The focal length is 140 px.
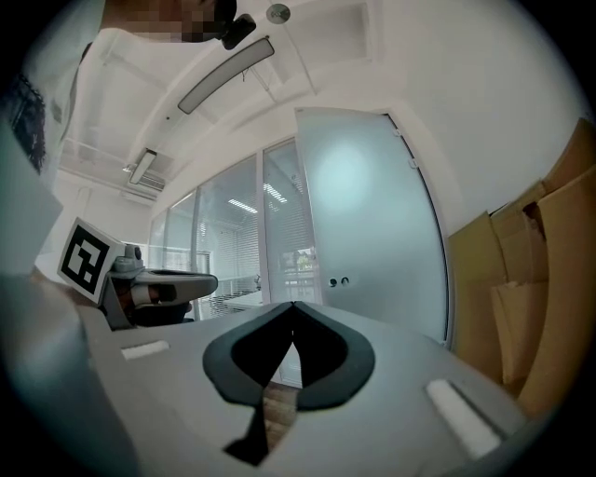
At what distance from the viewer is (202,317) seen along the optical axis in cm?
130.3

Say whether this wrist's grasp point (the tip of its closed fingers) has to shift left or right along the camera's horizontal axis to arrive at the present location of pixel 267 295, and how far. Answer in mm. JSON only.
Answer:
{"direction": "left", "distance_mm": 220}

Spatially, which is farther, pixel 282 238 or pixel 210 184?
pixel 210 184

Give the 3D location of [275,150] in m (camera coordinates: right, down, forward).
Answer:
(-0.215, -0.839, 1.265)

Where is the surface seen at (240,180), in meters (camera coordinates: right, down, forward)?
(-0.587, -0.569, 1.355)

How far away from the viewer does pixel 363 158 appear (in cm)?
82.0

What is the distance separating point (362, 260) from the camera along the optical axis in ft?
2.21

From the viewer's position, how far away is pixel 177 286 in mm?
125

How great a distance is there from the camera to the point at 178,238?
1.69 meters

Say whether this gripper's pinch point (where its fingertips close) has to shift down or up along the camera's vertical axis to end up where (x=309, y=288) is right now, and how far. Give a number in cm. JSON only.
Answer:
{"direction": "down", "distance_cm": 32.5}

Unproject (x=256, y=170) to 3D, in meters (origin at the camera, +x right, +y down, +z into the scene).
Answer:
(-0.398, -0.630, 1.288)

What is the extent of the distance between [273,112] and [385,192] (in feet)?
5.24

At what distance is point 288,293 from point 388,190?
3.316 ft

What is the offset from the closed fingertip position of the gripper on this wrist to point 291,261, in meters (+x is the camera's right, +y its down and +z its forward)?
(-0.029, 0.146, 0.922)

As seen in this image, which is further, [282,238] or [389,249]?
[282,238]

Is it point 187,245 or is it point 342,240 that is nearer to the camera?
point 342,240

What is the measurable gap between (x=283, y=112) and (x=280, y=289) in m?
1.86

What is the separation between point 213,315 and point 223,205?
1188 mm

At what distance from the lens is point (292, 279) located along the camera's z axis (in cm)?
100.4

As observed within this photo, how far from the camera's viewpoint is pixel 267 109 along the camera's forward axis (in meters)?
1.42

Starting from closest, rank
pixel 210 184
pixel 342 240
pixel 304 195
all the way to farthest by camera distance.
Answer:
pixel 342 240 < pixel 304 195 < pixel 210 184

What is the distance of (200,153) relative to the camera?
73.27 inches

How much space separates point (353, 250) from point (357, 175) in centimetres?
46.0

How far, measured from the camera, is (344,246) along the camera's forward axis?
0.68 meters

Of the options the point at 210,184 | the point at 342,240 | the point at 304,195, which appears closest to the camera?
the point at 342,240

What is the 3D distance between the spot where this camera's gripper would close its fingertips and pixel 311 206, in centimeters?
63.4

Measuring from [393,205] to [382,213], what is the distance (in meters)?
0.13
